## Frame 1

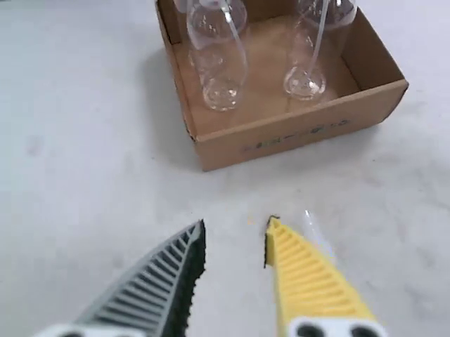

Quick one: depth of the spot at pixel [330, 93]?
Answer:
Approx. 27.0 cm.
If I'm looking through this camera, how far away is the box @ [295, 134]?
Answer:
Approx. 22.5 cm.
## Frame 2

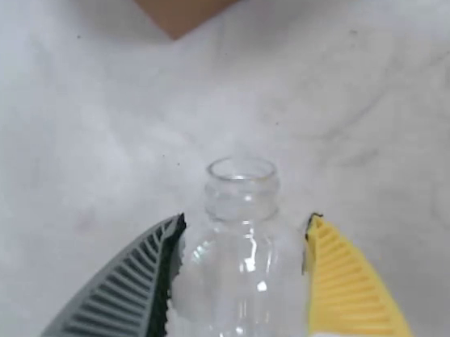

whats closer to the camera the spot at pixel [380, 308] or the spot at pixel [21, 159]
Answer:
The spot at pixel [380, 308].
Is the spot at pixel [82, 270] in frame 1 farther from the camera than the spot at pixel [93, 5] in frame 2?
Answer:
Yes.
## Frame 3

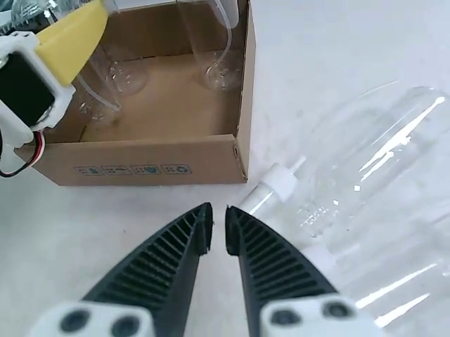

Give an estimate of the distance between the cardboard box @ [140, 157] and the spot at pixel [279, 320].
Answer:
Approx. 15.1 cm.
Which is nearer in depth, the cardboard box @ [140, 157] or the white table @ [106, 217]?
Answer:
The cardboard box.
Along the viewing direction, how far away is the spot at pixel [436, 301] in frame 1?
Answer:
Approx. 20.7 cm.
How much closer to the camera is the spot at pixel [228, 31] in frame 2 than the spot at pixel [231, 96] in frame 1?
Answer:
10.7 cm.
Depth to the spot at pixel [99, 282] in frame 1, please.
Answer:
Approx. 22.4 cm.
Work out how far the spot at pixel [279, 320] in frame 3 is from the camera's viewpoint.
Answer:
Approx. 7.1 cm.
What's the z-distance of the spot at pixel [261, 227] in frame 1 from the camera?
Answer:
Approx. 23.3 cm.
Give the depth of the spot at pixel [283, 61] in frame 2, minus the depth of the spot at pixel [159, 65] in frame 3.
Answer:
-15.2 cm.
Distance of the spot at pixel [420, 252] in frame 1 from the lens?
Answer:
Approx. 22.0 cm.
